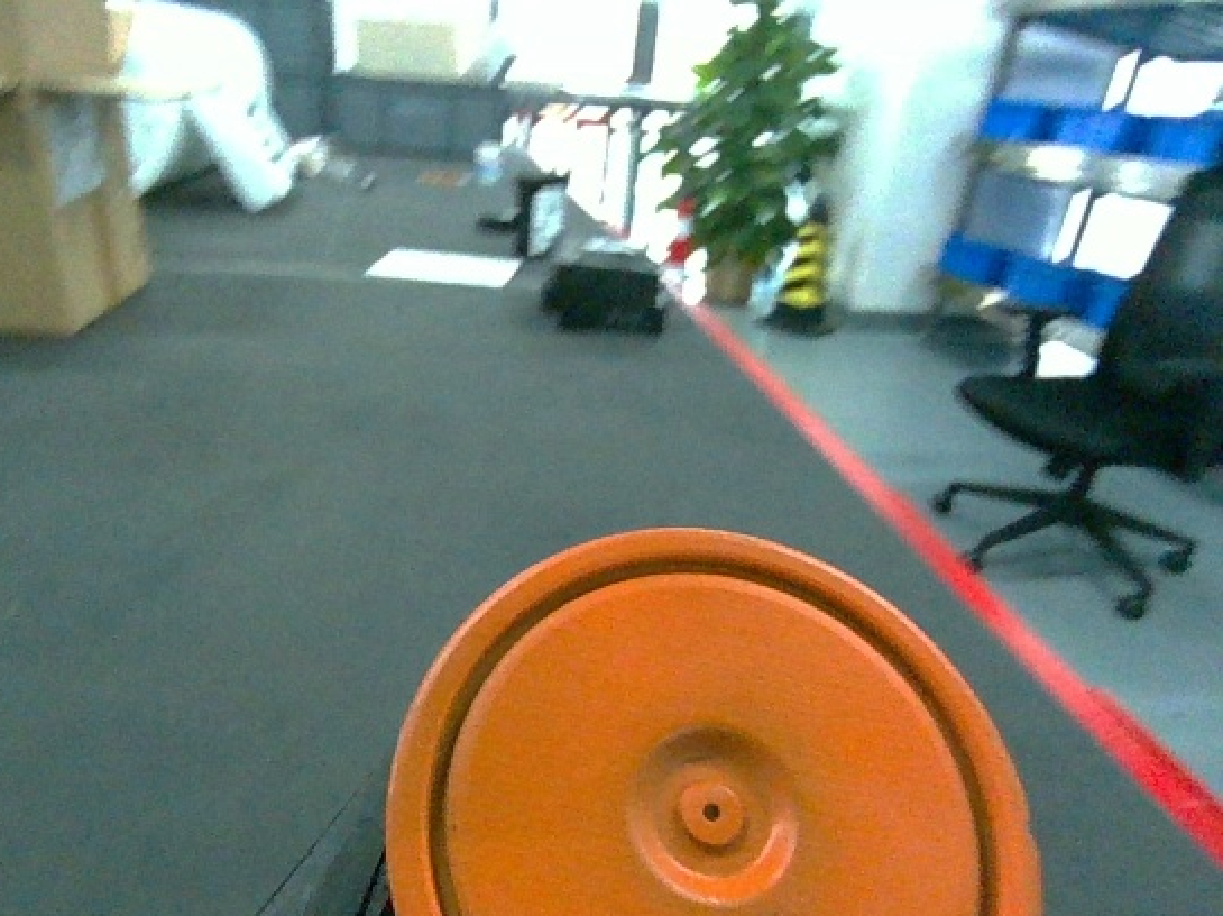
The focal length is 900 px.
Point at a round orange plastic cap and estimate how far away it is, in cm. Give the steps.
Location: (707, 820)
Endpoints: (389, 803), (1024, 803)
Apparent size = 1024 - 389 = 635 px
Actual size ≈ 4.8 cm
Distance from the camera = focal length × actual size / apparent size = 900 × 4.8 / 635 = 6.8 cm
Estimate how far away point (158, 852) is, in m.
0.389
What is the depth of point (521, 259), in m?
1.507
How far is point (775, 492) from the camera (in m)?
0.772
